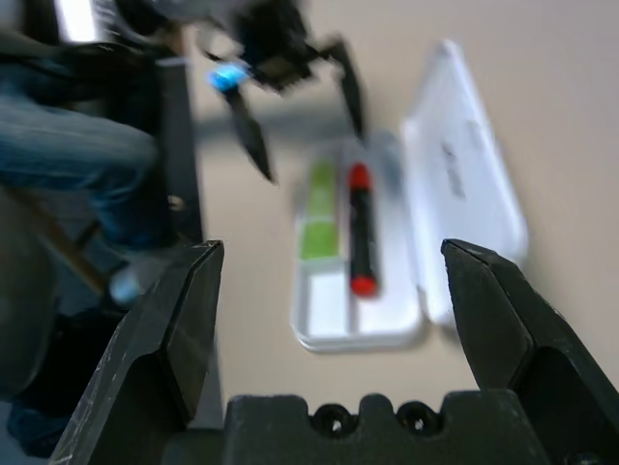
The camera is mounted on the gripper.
What's the depth to the surface at (118,112)? Tell me briefly. -> It's about 0.847 metres away.
camera to the surface at (309,293) distance pls
Tell me briefly. -> 0.281 metres from the camera.
Is the surface at (30,108) less than 0.3 metres out from the lens? -> No
